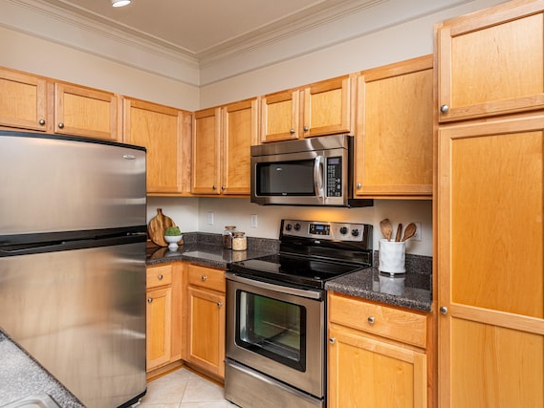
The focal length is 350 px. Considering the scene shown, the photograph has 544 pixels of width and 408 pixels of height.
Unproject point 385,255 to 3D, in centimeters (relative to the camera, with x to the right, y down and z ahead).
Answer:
(64, 29, 201)

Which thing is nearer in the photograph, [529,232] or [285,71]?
[529,232]

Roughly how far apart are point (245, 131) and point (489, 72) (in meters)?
1.63

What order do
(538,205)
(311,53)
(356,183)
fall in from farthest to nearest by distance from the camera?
1. (311,53)
2. (356,183)
3. (538,205)

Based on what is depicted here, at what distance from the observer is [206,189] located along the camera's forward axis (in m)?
2.92

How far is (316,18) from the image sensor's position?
2.53 metres

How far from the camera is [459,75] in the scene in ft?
4.79

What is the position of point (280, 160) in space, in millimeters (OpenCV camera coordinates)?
(56, -291, 2347)

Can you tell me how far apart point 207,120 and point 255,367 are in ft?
6.19

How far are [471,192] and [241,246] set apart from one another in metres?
1.85

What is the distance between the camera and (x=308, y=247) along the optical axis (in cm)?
257

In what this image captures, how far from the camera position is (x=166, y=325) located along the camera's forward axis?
8.45 ft

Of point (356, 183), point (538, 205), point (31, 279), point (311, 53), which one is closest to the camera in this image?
point (538, 205)

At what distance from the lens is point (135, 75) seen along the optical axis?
9.71 ft

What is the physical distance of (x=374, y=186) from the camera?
2.01 metres

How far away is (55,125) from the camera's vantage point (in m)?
2.21

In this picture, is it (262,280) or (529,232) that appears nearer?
(529,232)

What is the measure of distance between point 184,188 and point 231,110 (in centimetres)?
78

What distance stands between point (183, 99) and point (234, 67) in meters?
0.59

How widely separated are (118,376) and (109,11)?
2416 millimetres

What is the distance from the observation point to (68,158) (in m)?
1.82

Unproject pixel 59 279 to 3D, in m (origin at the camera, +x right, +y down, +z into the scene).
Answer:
(-1.08, 0.38, 1.78)

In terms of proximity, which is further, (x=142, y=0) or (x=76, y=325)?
(x=142, y=0)
